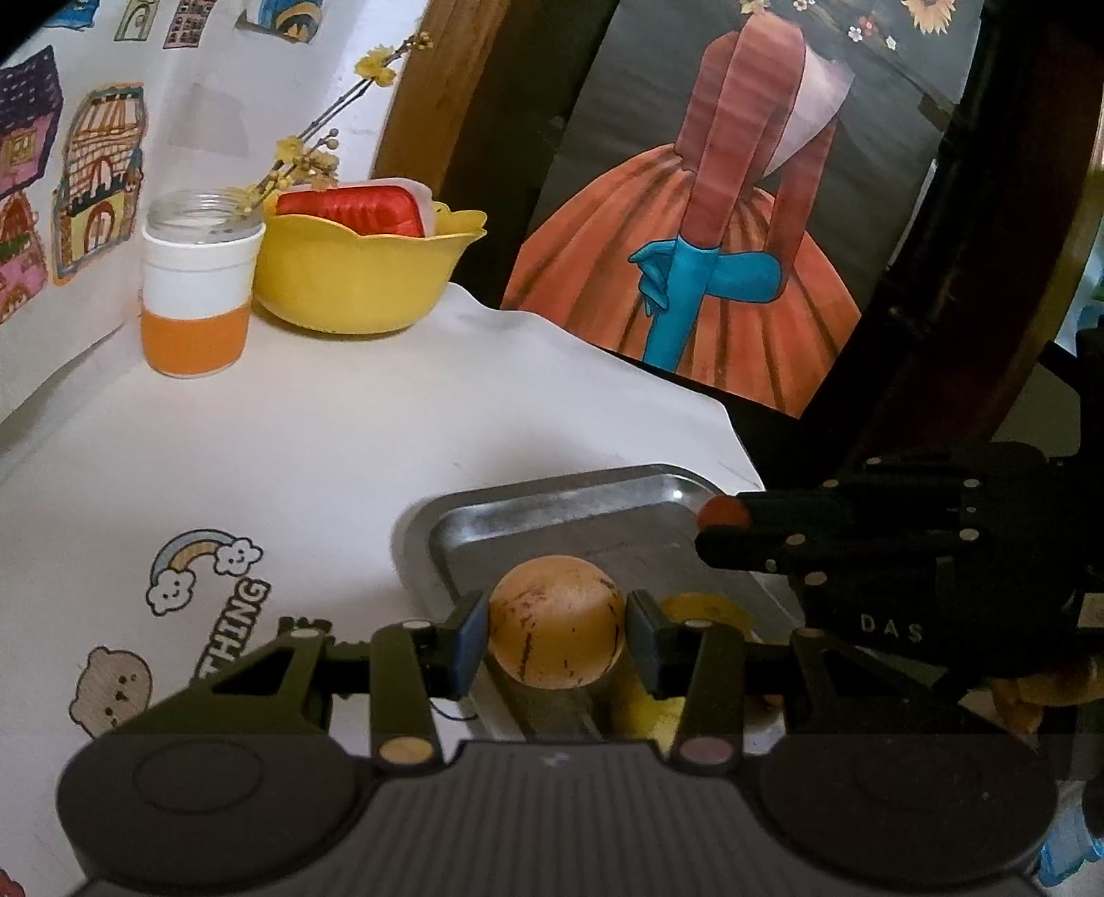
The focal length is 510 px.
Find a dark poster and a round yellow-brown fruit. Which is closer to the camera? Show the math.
Dark poster: at (742, 166), depth ≈ 62.3 cm
Round yellow-brown fruit: at (557, 611), depth ≈ 14.9 cm
Depths: 14.9 < 62.3
Answer: round yellow-brown fruit
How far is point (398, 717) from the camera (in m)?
0.07
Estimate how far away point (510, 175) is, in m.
0.63
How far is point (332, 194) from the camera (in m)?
0.32
